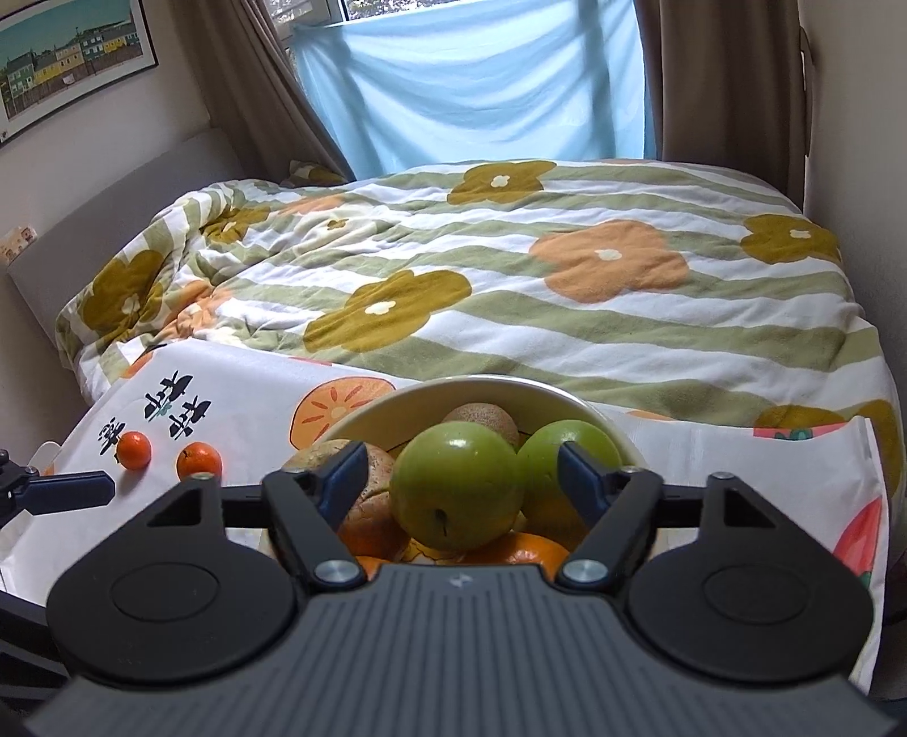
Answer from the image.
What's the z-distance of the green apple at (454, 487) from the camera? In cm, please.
15.0

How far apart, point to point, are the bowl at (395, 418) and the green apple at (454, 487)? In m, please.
0.112

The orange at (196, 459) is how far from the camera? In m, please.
0.259

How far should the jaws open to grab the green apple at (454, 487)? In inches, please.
2.0

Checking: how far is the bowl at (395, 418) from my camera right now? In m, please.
0.255

